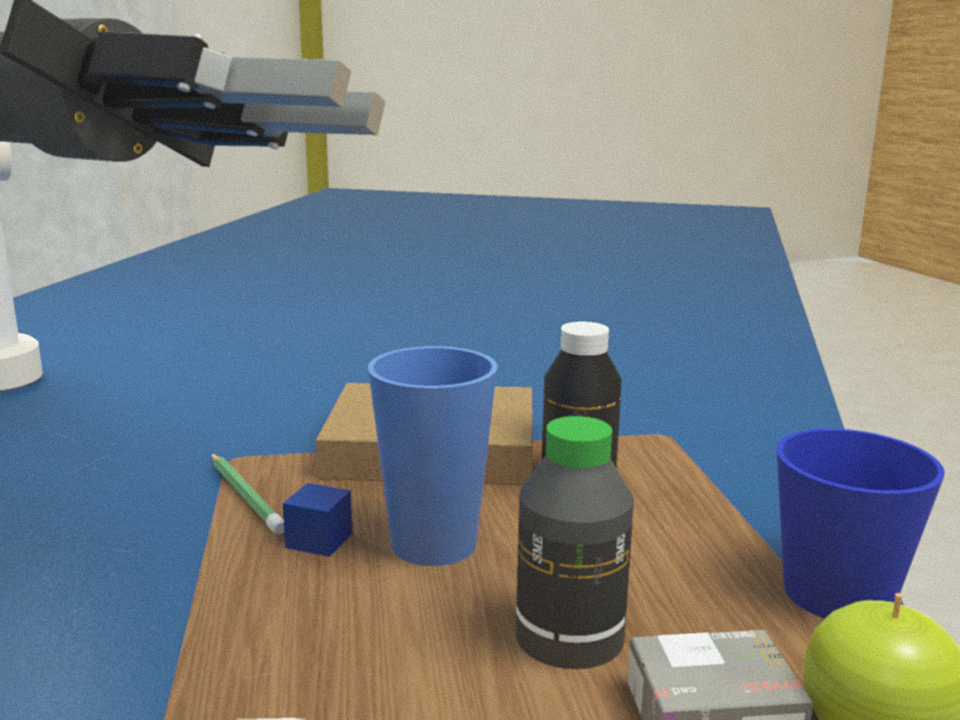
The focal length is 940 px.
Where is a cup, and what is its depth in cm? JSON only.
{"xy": [851, 523], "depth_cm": 45.6}
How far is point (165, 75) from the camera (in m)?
0.359
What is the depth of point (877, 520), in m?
0.452
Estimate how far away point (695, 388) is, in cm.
82.0
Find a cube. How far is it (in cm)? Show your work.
Location: (317, 519)
Opposite edges: (316, 484), (318, 554)
Span in the image = √((318 − 316)² + (554 − 484)²) = 70 px
True span ≈ 4.1 cm
Depth = focal length × true span / span in the image = 940 × 4.1 / 70 = 55.1 cm
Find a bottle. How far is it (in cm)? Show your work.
Location: (574, 549)
Opposite edges: (569, 668), (580, 417)
Span in the image = √((580 − 569)² + (668 − 417)²) = 251 px
True span ≈ 11.9 cm
Depth = focal length × true span / span in the image = 940 × 11.9 / 251 = 44.6 cm
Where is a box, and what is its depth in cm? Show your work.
Location: (714, 678)
Opposite edges: (628, 675), (793, 675)
Span in the image = 793 − 628 = 165 px
True span ≈ 7.1 cm
Depth = focal length × true span / span in the image = 940 × 7.1 / 165 = 40.4 cm
